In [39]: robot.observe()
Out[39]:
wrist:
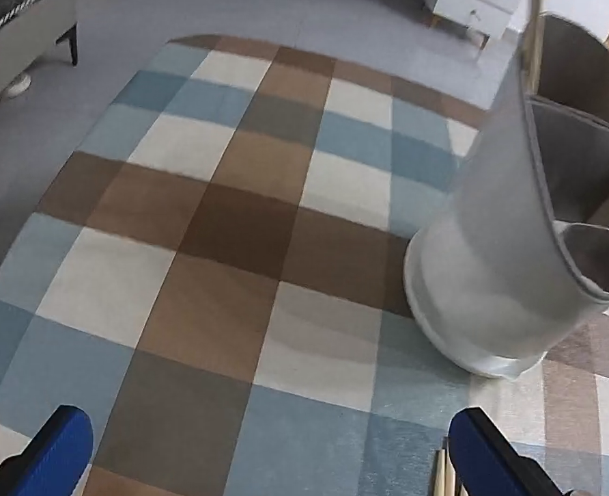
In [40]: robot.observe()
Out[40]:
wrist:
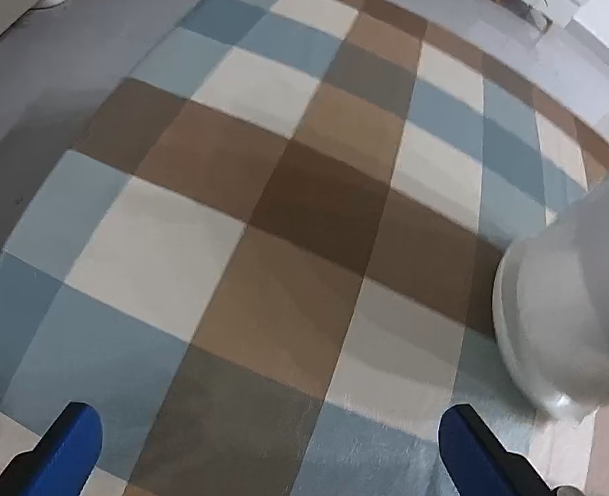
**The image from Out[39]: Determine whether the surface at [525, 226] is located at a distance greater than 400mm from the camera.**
nope

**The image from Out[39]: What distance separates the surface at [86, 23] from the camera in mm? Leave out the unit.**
1114

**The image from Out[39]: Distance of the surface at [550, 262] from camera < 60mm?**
nope

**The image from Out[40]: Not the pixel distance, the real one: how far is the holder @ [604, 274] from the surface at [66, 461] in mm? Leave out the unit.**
197

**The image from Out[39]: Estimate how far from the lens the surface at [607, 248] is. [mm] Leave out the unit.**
172

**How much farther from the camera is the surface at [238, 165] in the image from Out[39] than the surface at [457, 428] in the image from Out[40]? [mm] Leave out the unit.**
197

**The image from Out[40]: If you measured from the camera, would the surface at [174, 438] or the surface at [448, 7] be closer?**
surface at [174, 438]

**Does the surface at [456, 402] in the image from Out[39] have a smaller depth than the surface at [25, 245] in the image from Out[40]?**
nope

